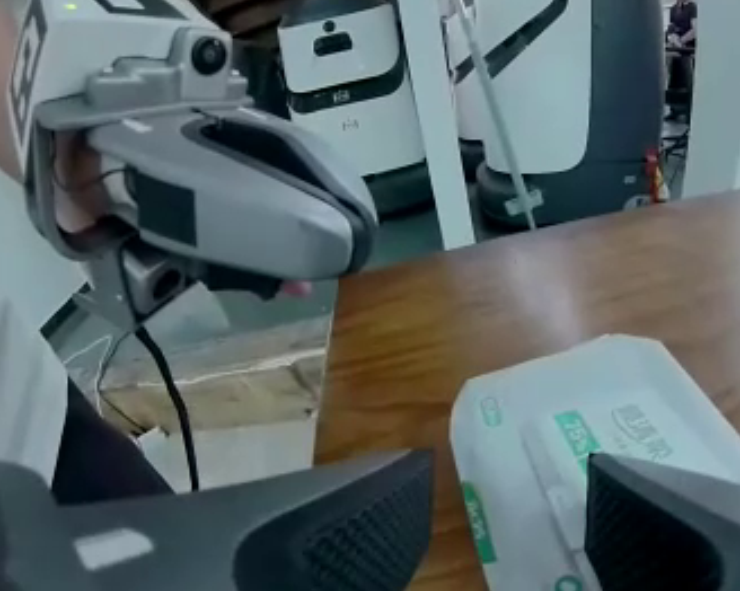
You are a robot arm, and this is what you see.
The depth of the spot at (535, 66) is thirty-six inches.
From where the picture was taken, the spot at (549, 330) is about nine inches away.
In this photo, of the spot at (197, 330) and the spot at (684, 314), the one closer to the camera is the spot at (684, 314).
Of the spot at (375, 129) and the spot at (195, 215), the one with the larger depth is the spot at (375, 129).
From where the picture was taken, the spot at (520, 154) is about forty-three inches away.
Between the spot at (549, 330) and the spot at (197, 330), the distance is fifty-nine inches.
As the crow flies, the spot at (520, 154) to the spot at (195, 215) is forty-nine inches.
